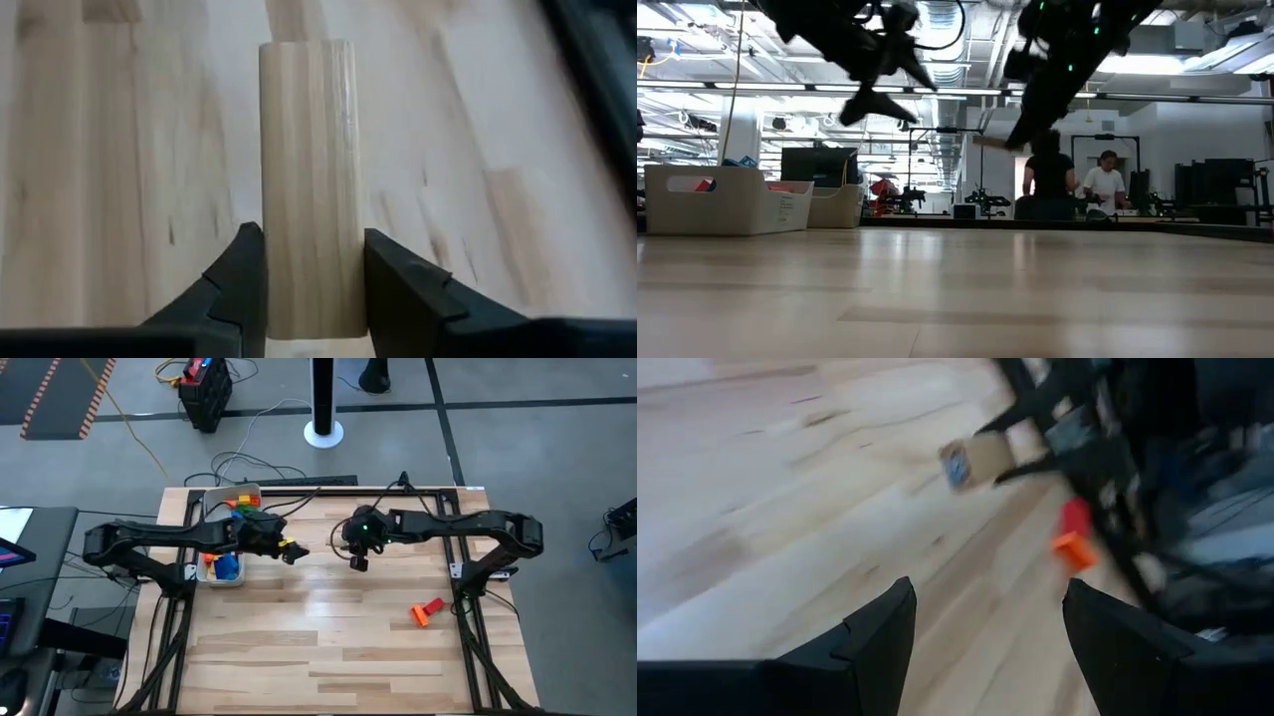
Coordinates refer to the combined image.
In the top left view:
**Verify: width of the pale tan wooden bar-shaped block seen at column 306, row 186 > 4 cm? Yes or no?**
No.

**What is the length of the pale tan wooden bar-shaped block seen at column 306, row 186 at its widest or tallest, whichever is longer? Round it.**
8 cm.

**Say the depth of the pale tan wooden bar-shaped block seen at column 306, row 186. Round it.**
10 cm.

